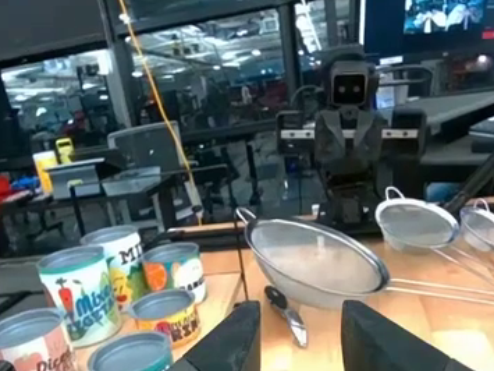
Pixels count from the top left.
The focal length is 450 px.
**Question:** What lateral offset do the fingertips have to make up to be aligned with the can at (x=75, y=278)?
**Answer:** Left: 7.1 inches

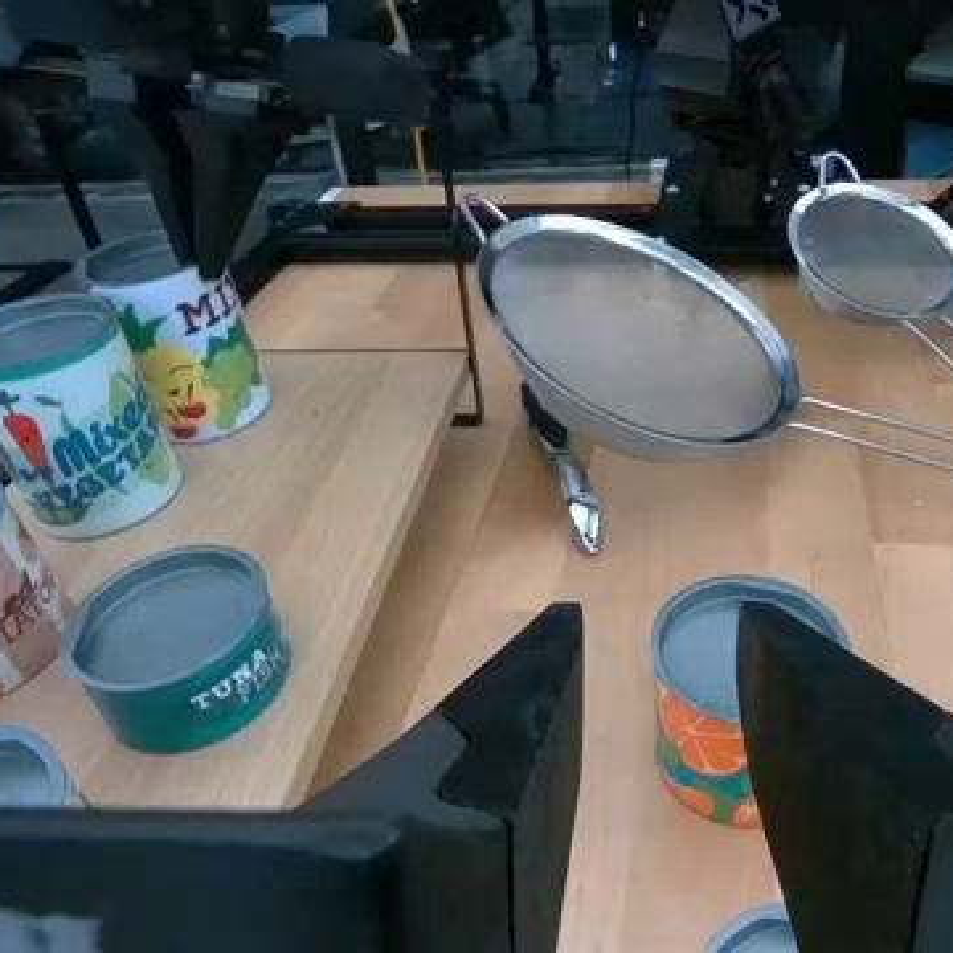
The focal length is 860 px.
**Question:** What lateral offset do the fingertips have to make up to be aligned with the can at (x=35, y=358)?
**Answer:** Left: 8.7 inches

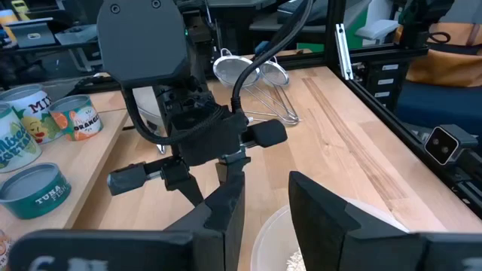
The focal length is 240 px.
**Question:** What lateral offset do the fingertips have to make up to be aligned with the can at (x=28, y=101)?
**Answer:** Left: 13.8 inches

